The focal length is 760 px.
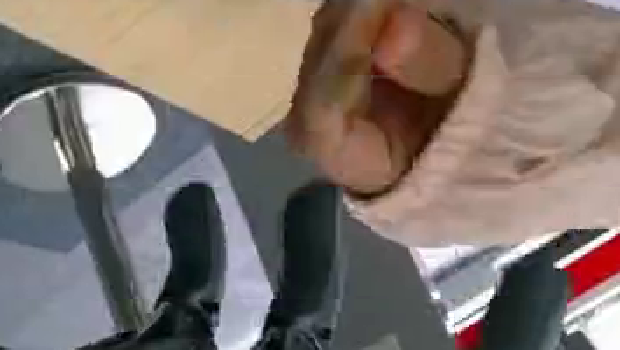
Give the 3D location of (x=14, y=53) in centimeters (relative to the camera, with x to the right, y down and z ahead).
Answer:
(-54.3, -22.2, 149.7)

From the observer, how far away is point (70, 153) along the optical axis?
167.1cm

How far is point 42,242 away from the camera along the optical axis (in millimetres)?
2014

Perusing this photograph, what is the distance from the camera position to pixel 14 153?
1.670 metres

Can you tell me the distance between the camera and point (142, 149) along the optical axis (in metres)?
1.793

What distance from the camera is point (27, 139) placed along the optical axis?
164.3cm

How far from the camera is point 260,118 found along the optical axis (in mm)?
632

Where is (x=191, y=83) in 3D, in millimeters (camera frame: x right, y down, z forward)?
(-83, -65, 563)

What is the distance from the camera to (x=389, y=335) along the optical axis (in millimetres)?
962

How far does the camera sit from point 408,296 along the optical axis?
38.34 inches

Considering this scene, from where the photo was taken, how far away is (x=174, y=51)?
534 mm

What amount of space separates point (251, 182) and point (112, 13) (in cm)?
69.1

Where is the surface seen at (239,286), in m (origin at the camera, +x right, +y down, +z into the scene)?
(-0.232, 0.376, 2.560)
